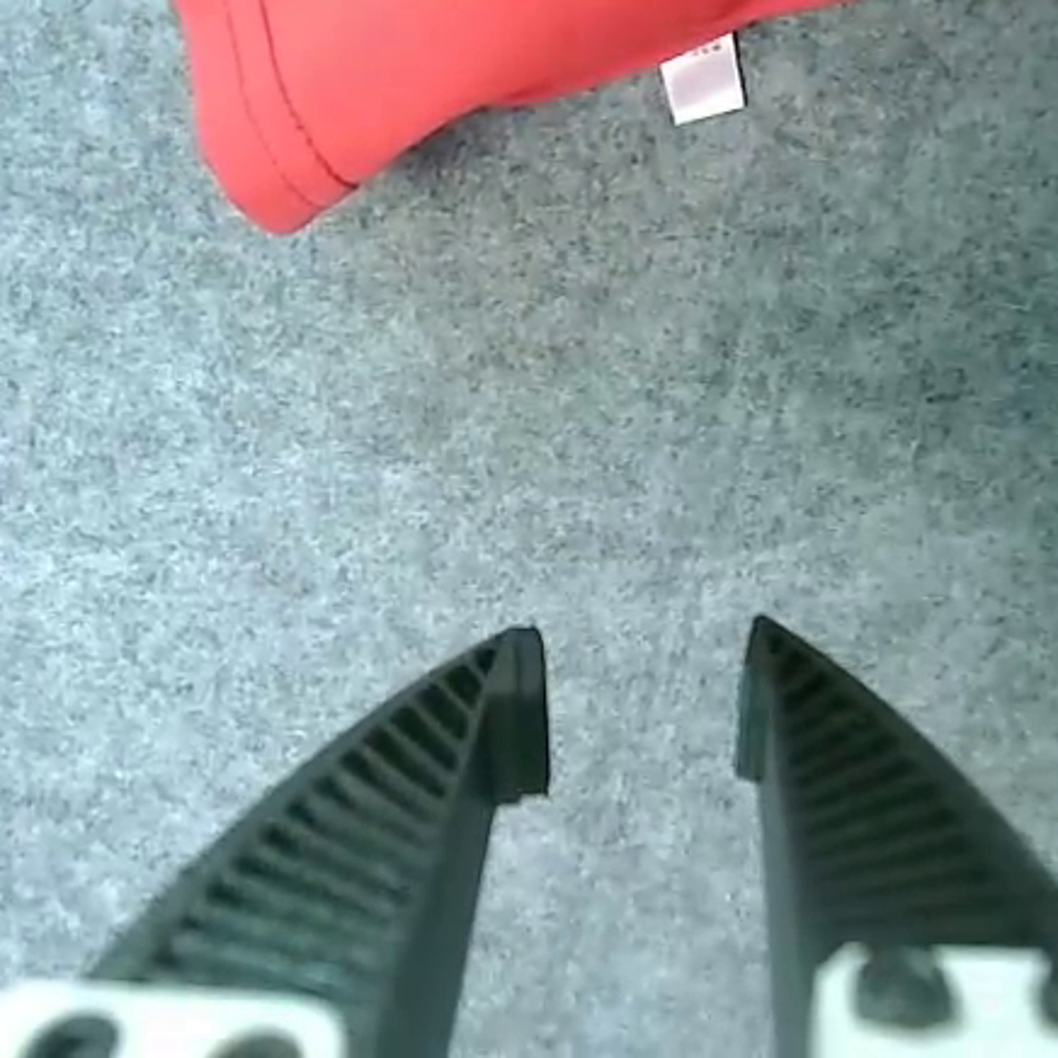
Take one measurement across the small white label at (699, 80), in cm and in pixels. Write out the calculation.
Real span ~ 1.5 cm
Edge pixels: (666, 89), (741, 70)
Span in pixels = sqrt((741 - 666)**2 + (89 - 70)**2) = 77 px
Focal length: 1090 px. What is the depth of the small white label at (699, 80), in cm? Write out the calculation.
Depth = focal length * real span / span in pixels = 1090 * 1.5 / 77 = 21.2 cm
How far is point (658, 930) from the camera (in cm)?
23.2
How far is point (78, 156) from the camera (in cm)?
22.6
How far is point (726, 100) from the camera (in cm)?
21.2
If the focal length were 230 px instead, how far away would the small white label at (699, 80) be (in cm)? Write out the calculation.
Depth = focal length * real span / span in pixels = 230 * 1.5 / 77 = 4.5 cm
